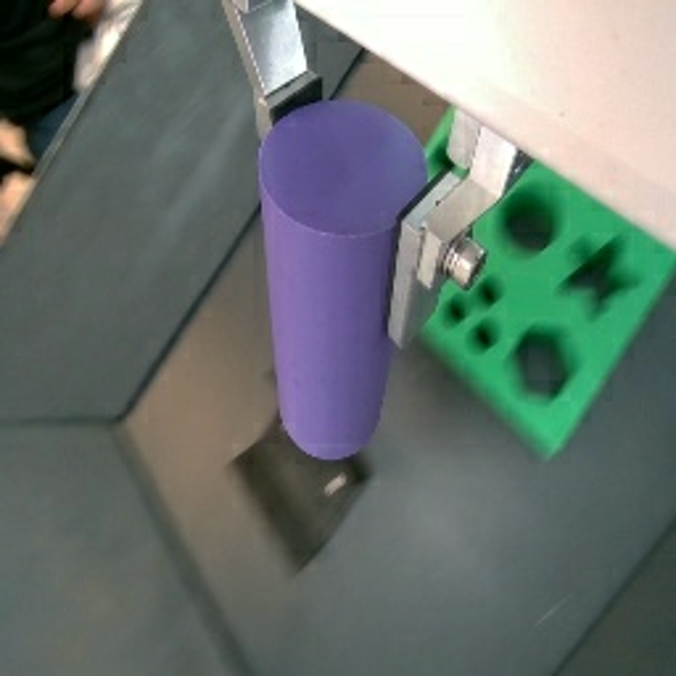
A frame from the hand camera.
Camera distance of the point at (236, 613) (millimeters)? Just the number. 477
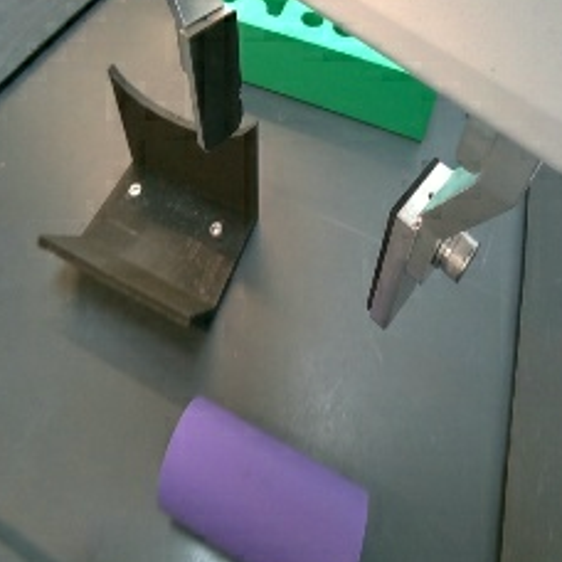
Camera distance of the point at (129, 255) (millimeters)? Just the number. 292
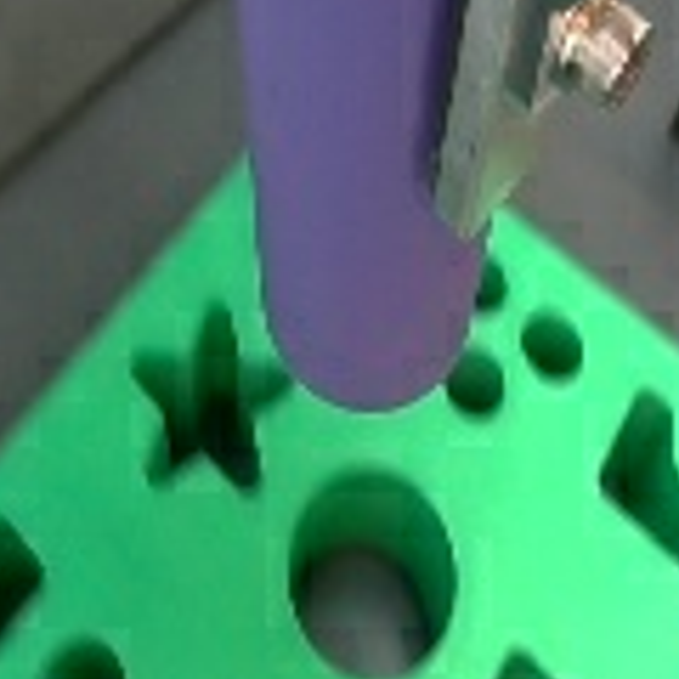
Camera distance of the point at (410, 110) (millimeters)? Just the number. 136
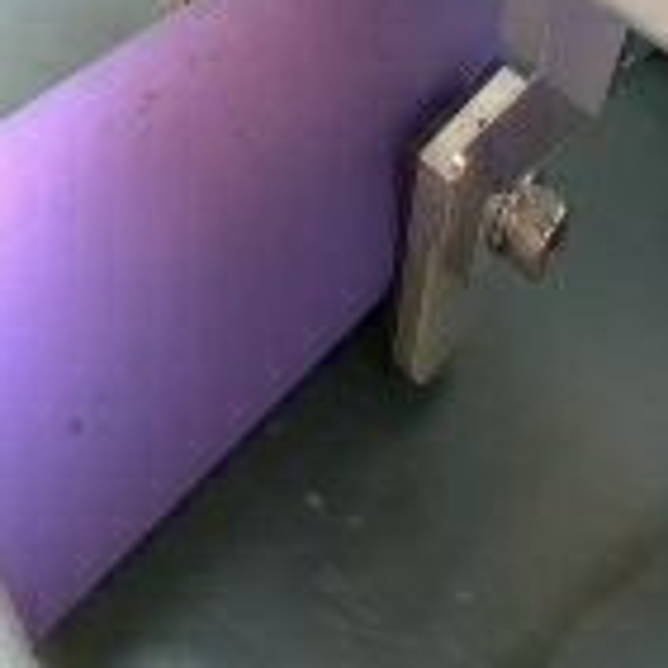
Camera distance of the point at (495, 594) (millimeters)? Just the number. 128
